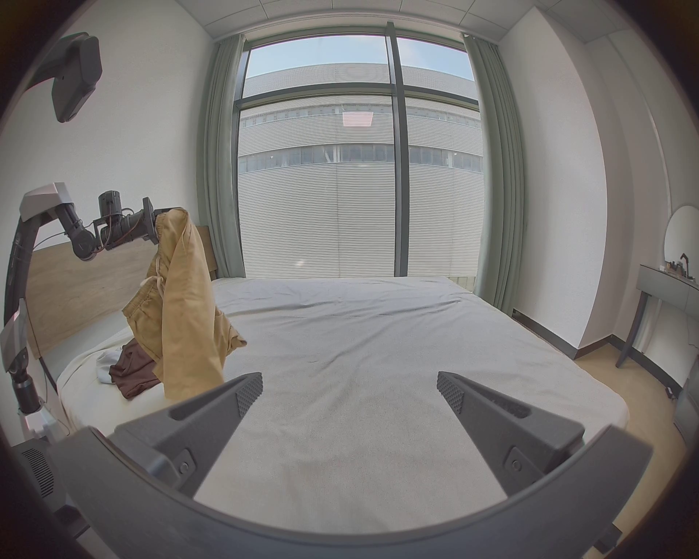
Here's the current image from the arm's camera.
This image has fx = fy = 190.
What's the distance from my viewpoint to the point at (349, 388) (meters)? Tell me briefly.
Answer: Looks like 0.44 meters.
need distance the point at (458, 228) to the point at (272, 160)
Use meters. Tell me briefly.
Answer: About 1.69 meters.
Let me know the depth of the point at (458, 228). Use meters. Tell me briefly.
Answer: It's 1.41 meters away.
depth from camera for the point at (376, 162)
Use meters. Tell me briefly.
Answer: It's 1.40 meters away.
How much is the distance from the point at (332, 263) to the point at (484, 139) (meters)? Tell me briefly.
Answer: Looks like 1.69 meters.
